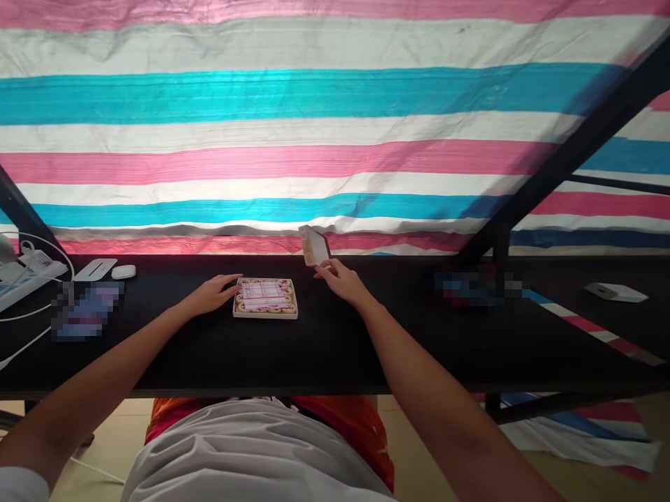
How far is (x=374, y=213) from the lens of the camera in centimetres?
58.9

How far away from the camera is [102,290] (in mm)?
319

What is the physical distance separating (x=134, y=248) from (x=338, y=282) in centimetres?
52.8

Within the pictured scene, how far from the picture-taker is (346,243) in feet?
2.122

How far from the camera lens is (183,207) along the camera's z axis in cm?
41.4

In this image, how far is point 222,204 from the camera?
444 mm

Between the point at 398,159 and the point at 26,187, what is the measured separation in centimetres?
76.8

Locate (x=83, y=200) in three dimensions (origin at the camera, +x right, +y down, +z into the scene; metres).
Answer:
(-0.506, -0.145, 0.314)

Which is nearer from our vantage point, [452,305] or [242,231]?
[242,231]

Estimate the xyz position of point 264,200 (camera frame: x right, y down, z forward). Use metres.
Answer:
(-0.145, -0.147, 0.471)

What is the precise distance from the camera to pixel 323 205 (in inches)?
21.12

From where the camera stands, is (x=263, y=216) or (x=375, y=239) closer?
(x=263, y=216)

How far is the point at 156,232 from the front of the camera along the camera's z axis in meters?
0.430

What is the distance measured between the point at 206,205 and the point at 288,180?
0.190m

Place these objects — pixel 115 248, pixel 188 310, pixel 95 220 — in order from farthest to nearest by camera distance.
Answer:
pixel 115 248 > pixel 95 220 > pixel 188 310

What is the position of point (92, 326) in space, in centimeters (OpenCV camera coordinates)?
(-40.6, 17.9, 26.6)

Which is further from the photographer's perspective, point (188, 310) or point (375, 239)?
point (375, 239)

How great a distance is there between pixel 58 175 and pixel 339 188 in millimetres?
571

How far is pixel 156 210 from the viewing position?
1.288 ft

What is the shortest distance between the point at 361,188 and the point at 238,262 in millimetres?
416

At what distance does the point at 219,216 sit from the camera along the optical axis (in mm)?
470

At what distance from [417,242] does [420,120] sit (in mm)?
385

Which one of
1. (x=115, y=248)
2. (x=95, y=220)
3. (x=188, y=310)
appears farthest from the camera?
(x=115, y=248)
